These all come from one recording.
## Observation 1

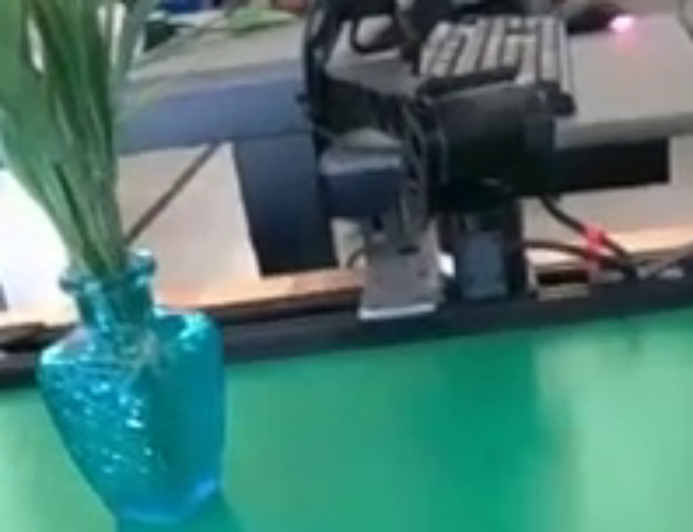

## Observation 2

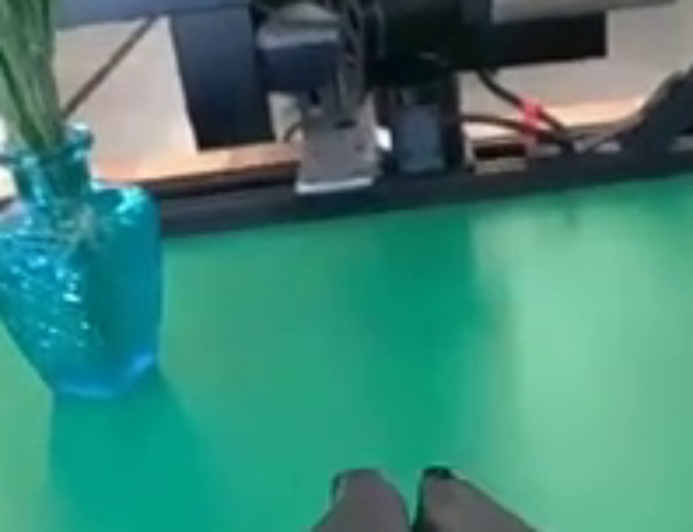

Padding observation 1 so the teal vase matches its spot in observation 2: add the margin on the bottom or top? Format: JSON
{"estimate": "bottom"}

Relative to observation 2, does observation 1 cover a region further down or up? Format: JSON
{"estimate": "up"}

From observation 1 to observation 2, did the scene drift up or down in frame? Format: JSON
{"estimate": "up"}

